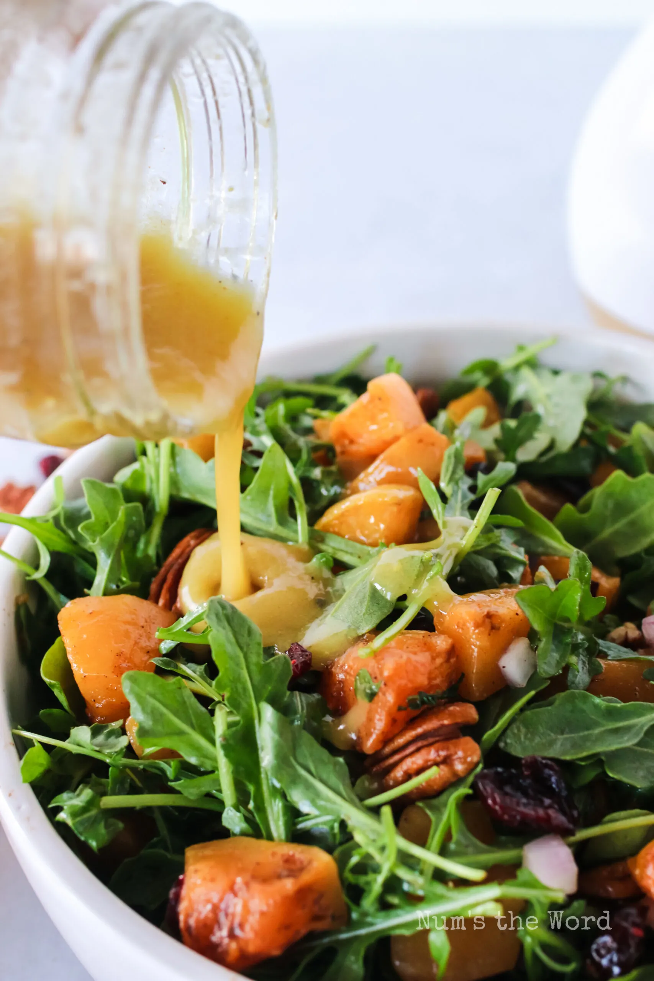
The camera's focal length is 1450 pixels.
- Tell me the distance between the camera and the dried cranberry near 528,797.
A) 79 millimeters B) 44 millimeters C) 141 millimeters D) 251 millimeters
- D
- From this vantage point, how far off is the spot at 397,468?
A) 199 millimeters B) 319 millimeters C) 512 millimeters
- B
- So how far away from us is the arugula leaf near 249,706 in this picture?
A) 553 millimeters B) 260 millimeters
- B
- Relative to the camera, is the spot at 281,574 nearer than the orange squash piece near 256,899?
A) Yes B) No
- B
- So how far is the diced red onion piece near 552,863 from the orange squash piece near 256,899?
A) 90 millimeters B) 51 millimeters C) 29 millimeters
- B
- Please tell me the depth of the diced red onion piece near 552,863 as seen from the camera.
A) 129 millimeters B) 467 millimeters C) 246 millimeters D) 888 millimeters
- C
